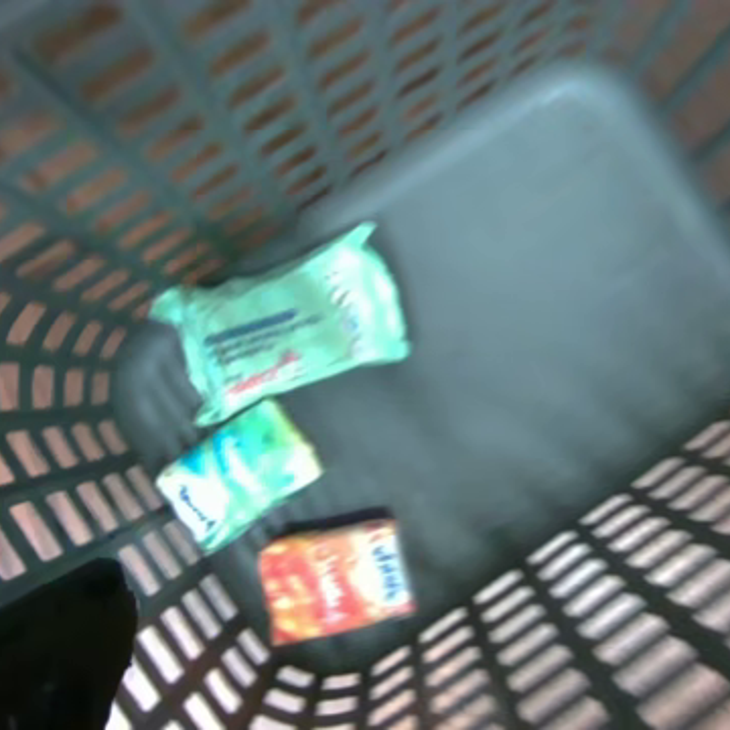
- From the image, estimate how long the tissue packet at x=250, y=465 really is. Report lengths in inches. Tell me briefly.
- The true length of the tissue packet at x=250, y=465, not its pixel size, is 2.9 inches.
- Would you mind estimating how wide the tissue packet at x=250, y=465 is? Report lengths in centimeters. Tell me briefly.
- Width-wise, the tissue packet at x=250, y=465 comes in at 4.8 centimeters.
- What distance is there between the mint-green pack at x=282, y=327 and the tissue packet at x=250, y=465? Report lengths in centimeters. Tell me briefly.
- distance from the mint-green pack at x=282, y=327 to the tissue packet at x=250, y=465 is roughly 7.5 centimeters
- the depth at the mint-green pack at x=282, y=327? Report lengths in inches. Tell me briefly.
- Relative to the camera, the mint-green pack at x=282, y=327 sits at a depth of 13.9 inches.
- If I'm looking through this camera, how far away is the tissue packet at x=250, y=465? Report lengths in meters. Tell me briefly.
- The tissue packet at x=250, y=465 lies at roughly 0.346 meters from the camera.
